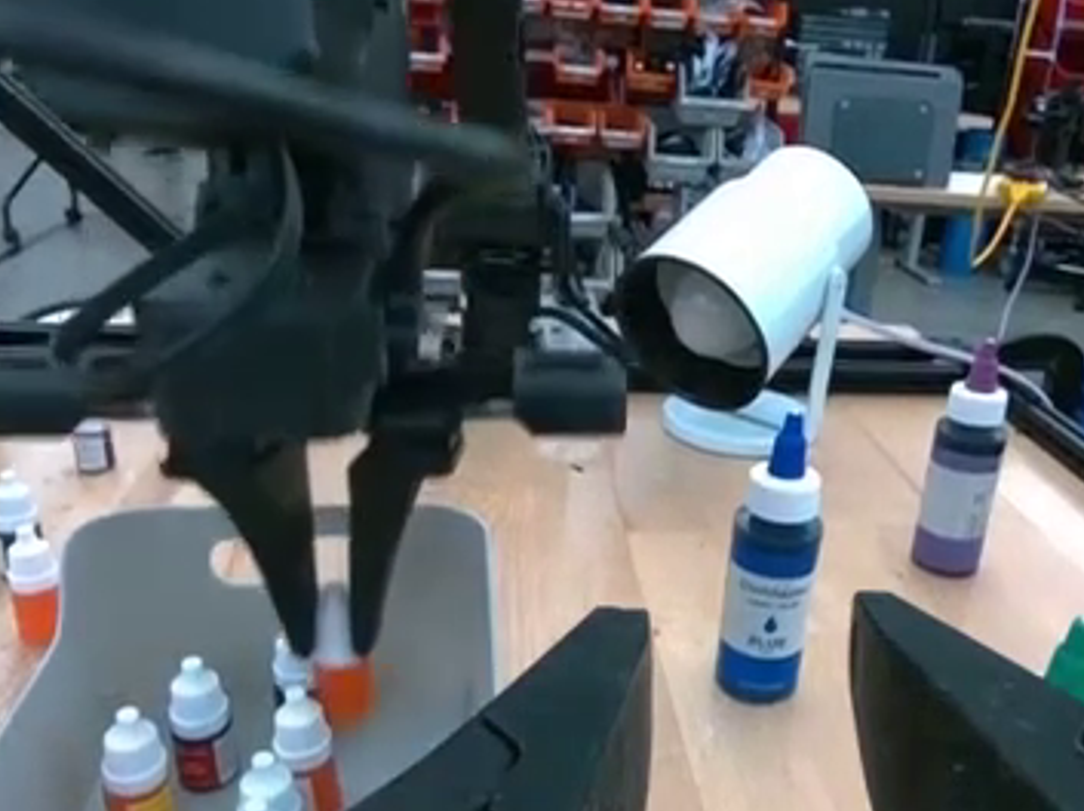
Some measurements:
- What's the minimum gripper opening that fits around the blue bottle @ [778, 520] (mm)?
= 30
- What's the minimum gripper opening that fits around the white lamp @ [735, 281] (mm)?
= 123
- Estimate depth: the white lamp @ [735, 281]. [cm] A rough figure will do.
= 52
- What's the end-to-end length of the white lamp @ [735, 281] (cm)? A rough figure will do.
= 18
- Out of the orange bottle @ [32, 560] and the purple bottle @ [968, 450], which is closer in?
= orange bottle
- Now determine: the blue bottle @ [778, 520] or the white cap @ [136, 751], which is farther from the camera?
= blue bottle
